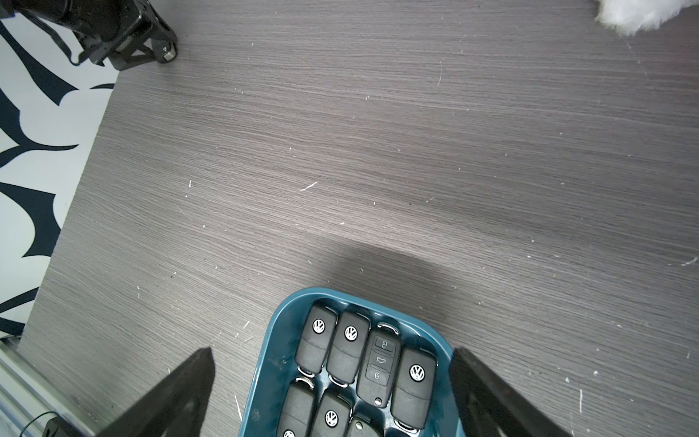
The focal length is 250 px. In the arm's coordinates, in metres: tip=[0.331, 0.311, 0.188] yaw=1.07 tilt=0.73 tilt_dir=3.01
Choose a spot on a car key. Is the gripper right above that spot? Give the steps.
Car key: pixel (411, 393)
Where the gripper would land: (392, 307)
Gap right in the picture ≈ 0.018 m
Gap up in the picture ≈ -0.066 m
Picture right, in the arm's axes = (cos(yaw), sin(yaw)) = (cos(1.07), sin(1.07)) = (0.480, 0.877)
Picture up, in the arm's axes = (-sin(yaw), cos(yaw)) = (-0.877, 0.480)
Move = gap right × picture right + gap up × picture up = 0.018 × (0.480, 0.877) + (-0.066) × (-0.877, 0.480) = (0.067, -0.016) m
New position = tip + move = (0.331, 0.311) + (0.067, -0.016) = (0.398, 0.295) m
Length of the move = √(0.067² + (-0.016)²) = 0.069 m
Lined up (within 0.02 m)? 0.069 ≥ 0.02, so no
